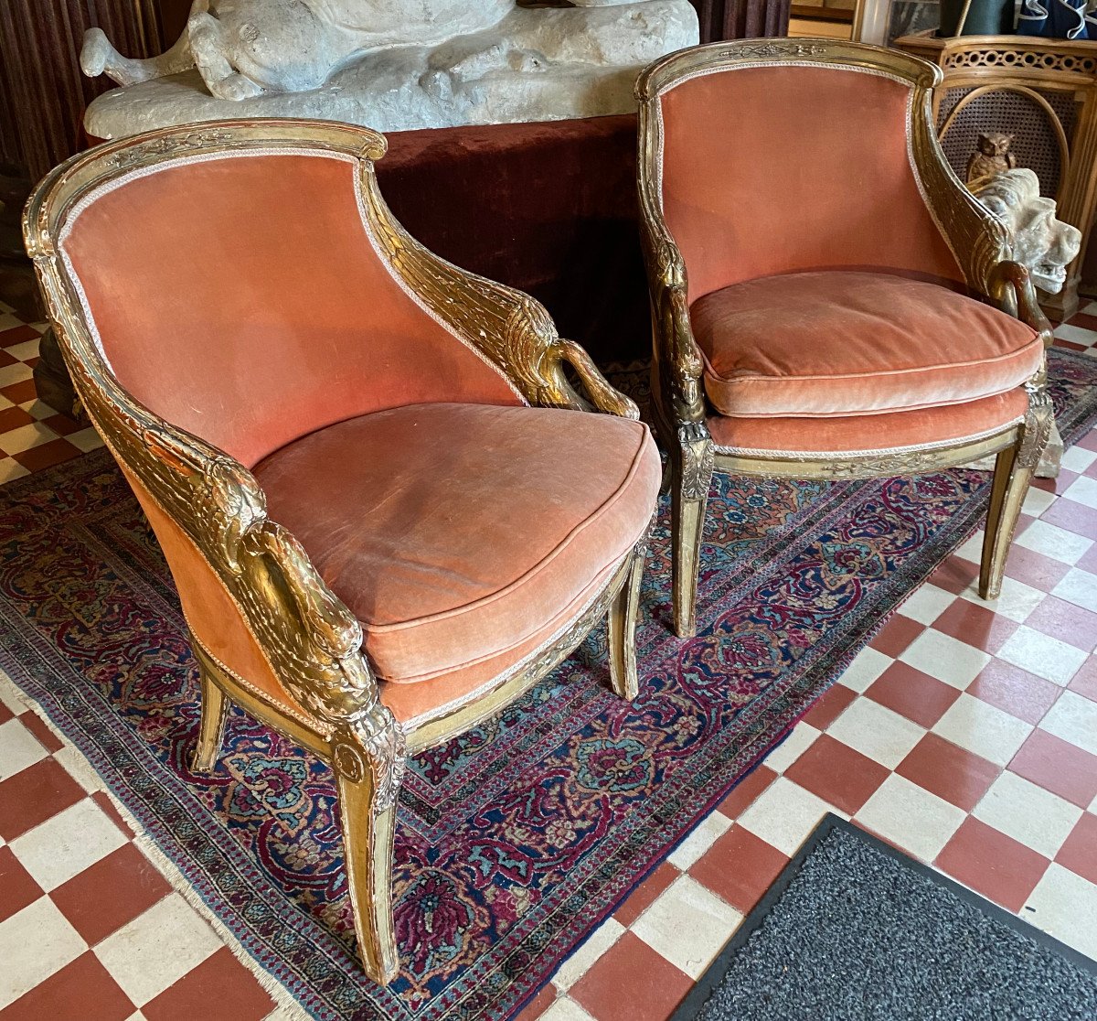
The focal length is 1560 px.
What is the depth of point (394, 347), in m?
2.130
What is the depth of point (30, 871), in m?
2.001
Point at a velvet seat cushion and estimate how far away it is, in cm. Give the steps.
Pixel: (465, 526)
Edge pixels: (274, 520), (653, 510)
Size in pixels = sqrt((653 - 274)^2 + (520 - 510)^2) = 379 px
True size ≈ 44.5 cm
Depth = focal length * true size / size in pixels = 1560 * 44.5 / 379 = 183.2 cm
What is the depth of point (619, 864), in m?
1.993
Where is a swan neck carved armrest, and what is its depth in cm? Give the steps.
Pixel: (229, 536)
Edge pixels: (35, 259), (394, 736)
Size in pixels = sqrt((394 - 35)^2 + (736 - 259)^2) = 597 px
True size ≈ 64.2 cm
Depth = focal length * true size / size in pixels = 1560 * 64.2 / 597 = 167.8 cm
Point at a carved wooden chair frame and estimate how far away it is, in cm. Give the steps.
Pixel: (274, 554)
Edge pixels: (202, 126), (393, 976)
Size in pixels = sqrt((393 - 202)^2 + (976 - 126)^2) = 871 px
True size ≈ 98.6 cm
Depth = focal length * true size / size in pixels = 1560 * 98.6 / 871 = 176.6 cm
